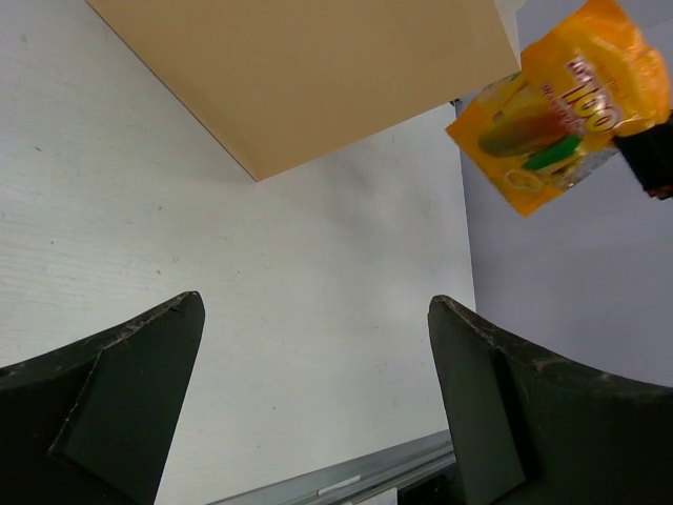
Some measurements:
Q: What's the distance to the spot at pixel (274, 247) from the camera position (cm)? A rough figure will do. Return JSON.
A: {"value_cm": 44}
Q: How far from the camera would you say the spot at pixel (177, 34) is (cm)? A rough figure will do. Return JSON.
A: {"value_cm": 33}
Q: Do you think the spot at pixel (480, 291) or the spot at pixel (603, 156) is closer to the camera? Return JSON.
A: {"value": "spot at pixel (603, 156)"}
